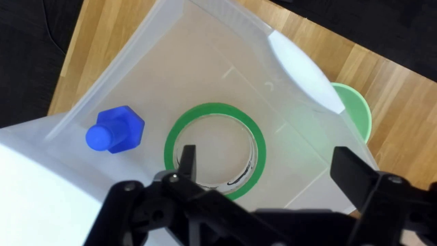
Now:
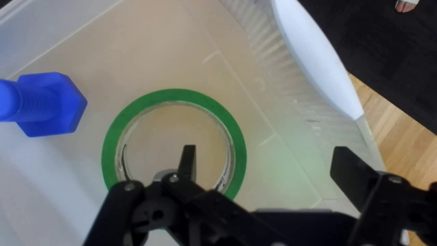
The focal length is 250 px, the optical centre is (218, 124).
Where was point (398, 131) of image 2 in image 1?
[407, 89]
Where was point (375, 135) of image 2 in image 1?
[384, 97]
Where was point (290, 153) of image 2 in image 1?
[300, 135]
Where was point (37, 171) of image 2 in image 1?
[119, 175]
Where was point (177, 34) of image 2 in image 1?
[200, 60]
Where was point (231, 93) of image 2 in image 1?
[248, 98]
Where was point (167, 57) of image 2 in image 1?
[195, 79]
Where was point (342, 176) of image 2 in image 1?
on the gripper
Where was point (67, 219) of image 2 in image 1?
hidden
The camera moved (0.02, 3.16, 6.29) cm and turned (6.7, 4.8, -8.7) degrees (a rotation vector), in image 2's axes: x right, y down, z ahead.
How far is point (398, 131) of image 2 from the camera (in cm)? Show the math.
In image 1: (407, 89)
Lens distortion: small
Corrected for the turn = (407, 89) rotated by (-6.7, -4.8, 8.7) degrees = (376, 145)
Parallax in x = 376 − 398 = -22 px
Pixels from centre = 376 − 218 = 158 px
Depth = (focal length × move right − pixels from centre × move ahead) ÷ parallax = (250 × 0.02 − 158 × 6.29) ÷ (-22) = (5 − 993.82) ÷ (-22) = -988.82 ÷ (-22) = 44.9 cm
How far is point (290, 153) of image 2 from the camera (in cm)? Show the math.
In image 1: (300, 135)
Lens distortion: small
Corrected for the turn = (300, 135) rotated by (-6.7, -4.8, 8.7) degrees = (274, 175)
Parallax in y = 175 − 153 = 22 px
Pixels from centre = 175 − 124 = 51 px
Depth = (focal length × move down − pixels from centre × move ahead) ÷ parallax = (250 × 3.16 − 51 × 6.29) ÷ 22 = (790 − 320.79) ÷ 22 = 469.21 ÷ 22 = 21.3 cm
